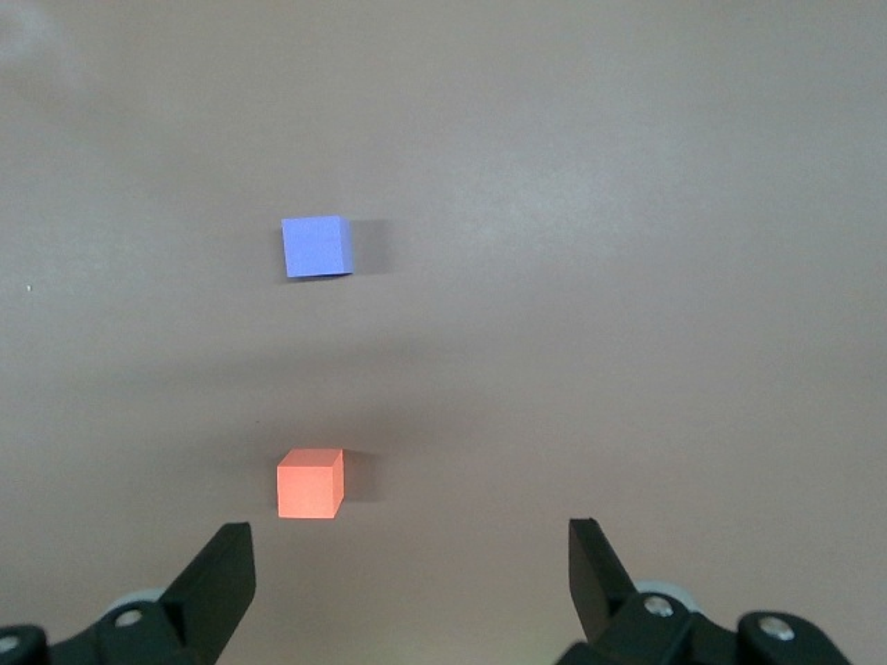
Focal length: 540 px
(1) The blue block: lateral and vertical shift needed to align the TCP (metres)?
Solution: 0.121 m left, 0.109 m up
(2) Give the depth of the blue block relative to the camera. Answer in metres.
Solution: 0.550 m
